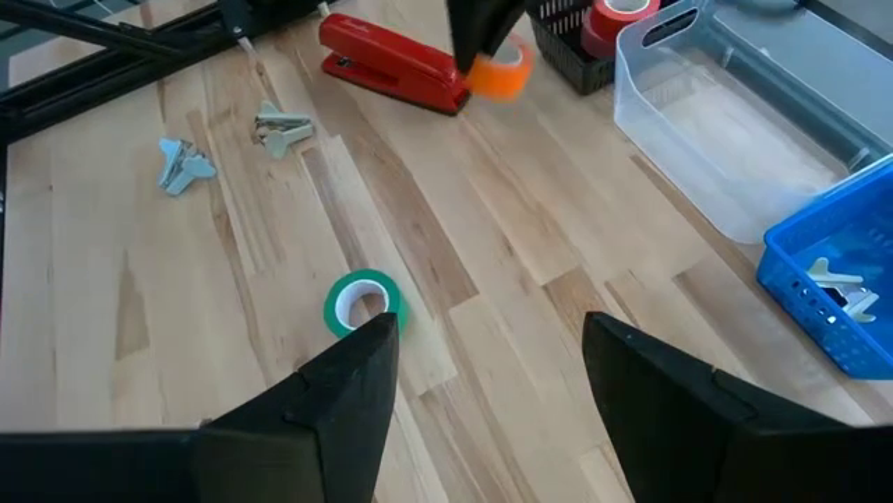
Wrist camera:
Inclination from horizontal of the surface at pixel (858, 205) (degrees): 78
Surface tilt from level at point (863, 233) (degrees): 3
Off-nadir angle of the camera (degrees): 29
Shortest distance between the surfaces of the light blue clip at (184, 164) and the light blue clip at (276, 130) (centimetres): 5.7
